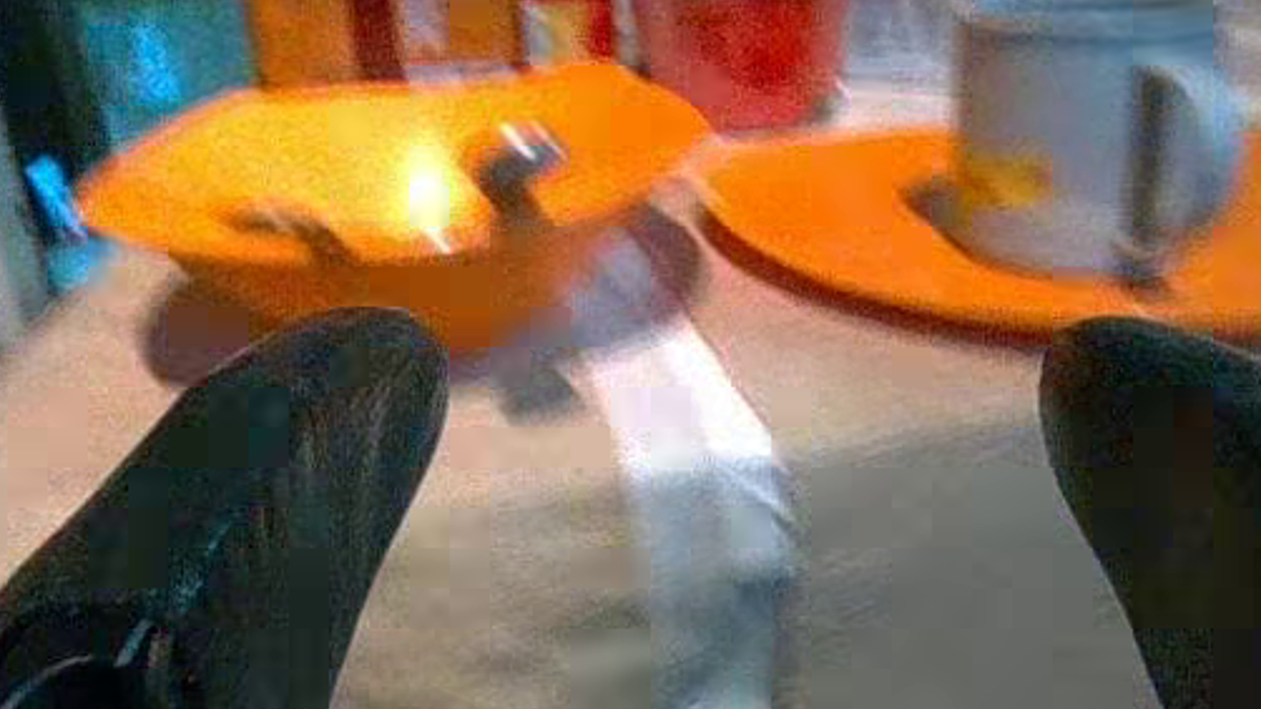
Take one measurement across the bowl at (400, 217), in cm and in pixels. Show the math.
Physical size: about 12.7 cm
Edge pixels: (123, 241), (643, 196)
Size in pixels = sqrt((643 - 123)^2 + (241 - 196)^2) = 522 px
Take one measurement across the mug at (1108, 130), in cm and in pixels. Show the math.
Physical size: about 8.1 cm
Edge pixels: (958, 121), (1239, 138)
Size in pixels = sqrt((1239 - 958)^2 + (138 - 121)^2) = 282 px
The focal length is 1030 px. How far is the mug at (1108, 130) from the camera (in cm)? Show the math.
Distance = focal length * physical size / size in pixels = 1030 * 8.1 / 282 = 29.6 cm
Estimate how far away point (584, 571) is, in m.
0.245
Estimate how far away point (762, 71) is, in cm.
51.7
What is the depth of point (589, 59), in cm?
58.0
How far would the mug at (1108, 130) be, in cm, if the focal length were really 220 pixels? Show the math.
Distance = focal length * physical size / size in pixels = 220 * 8.1 / 282 = 6.3 cm
